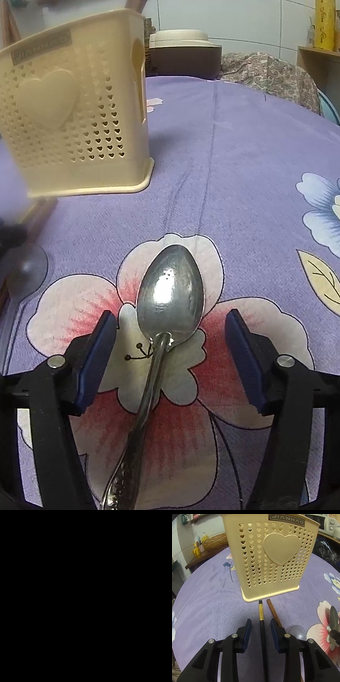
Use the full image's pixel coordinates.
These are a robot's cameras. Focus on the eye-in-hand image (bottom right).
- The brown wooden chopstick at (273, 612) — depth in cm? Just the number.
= 13.2
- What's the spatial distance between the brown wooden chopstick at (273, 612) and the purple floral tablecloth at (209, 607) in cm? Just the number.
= 13.5
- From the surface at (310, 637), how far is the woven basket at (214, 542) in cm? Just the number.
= 83.7
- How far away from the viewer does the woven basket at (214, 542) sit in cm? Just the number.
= 50.4
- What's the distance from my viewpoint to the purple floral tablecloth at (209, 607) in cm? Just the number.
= 15.3
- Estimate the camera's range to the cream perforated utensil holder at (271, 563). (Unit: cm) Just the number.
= 10.2
